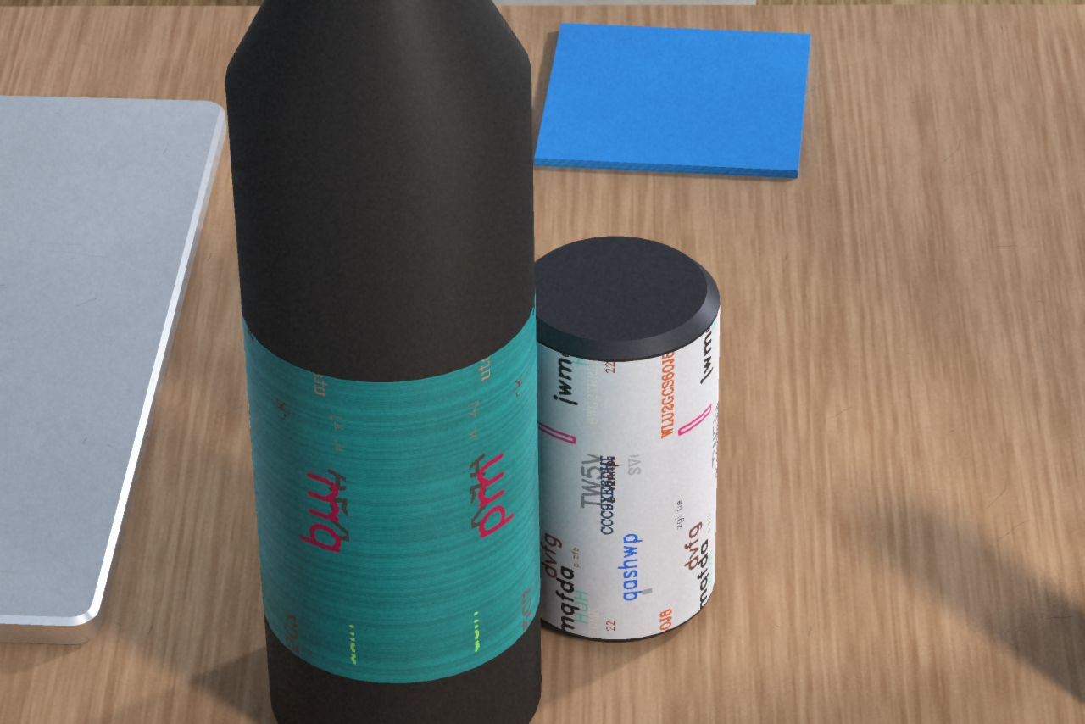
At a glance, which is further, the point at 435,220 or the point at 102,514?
the point at 102,514

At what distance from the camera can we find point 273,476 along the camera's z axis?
3.669 ft

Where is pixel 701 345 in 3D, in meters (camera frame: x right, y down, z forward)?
(0.050, -0.005, 1.159)

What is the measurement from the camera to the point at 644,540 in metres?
1.189

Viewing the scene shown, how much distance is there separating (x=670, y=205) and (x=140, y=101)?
217mm

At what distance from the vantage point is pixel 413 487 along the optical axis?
1.098m

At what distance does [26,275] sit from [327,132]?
14.52 inches

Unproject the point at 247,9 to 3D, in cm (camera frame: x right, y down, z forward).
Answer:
(-12.3, -14.7, 155.0)

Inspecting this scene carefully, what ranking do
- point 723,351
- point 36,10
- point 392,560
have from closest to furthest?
point 392,560 < point 723,351 < point 36,10

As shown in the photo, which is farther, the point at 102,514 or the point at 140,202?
the point at 140,202

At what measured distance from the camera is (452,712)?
3.786 ft

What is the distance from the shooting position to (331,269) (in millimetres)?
1054

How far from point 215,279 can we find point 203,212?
0.127 ft

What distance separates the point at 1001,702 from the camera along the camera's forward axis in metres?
1.192

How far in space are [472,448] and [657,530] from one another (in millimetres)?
110

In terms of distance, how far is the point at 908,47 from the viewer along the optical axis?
4.984 feet

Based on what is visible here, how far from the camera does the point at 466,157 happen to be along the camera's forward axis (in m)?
1.039
